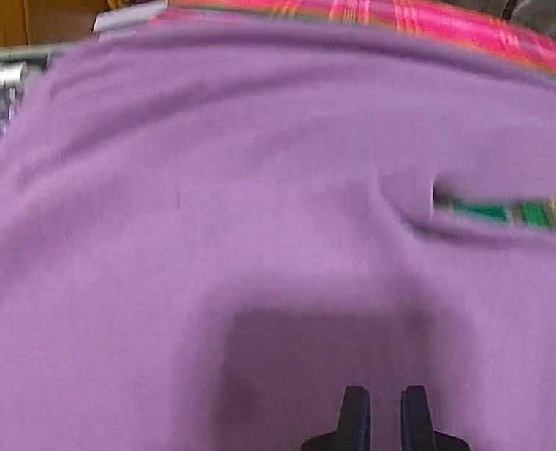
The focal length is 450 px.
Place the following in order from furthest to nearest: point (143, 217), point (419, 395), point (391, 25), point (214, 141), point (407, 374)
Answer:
point (391, 25) → point (214, 141) → point (143, 217) → point (407, 374) → point (419, 395)

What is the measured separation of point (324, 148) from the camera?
25.2cm

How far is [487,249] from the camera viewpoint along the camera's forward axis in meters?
0.19

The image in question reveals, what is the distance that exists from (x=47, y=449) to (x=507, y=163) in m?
0.29

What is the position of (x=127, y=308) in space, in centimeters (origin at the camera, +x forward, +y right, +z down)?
(17.0, -6.2, 3.1)

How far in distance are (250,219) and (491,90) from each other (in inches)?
9.97

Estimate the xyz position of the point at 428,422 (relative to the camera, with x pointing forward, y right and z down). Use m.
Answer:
(0.092, 0.034, 0.046)

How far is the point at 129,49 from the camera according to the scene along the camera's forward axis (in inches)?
12.07

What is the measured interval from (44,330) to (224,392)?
8.0cm

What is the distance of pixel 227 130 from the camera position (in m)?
0.26

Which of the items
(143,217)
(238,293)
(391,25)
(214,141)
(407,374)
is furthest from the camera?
(391,25)

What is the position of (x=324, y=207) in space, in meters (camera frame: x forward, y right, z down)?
(0.213, 0.022, -0.009)

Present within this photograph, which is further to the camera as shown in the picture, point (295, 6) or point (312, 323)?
point (295, 6)

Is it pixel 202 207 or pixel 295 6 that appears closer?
pixel 202 207

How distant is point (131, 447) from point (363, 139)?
0.21 m

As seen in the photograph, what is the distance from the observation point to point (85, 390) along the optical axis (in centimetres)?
14.4

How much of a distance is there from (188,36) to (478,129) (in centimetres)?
22.8

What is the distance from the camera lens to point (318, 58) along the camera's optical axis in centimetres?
32.8

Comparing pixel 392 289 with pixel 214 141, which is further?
pixel 214 141

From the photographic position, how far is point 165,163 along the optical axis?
232mm

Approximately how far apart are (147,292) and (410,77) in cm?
26.1

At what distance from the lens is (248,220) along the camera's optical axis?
0.21 m

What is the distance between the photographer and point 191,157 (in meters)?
0.24
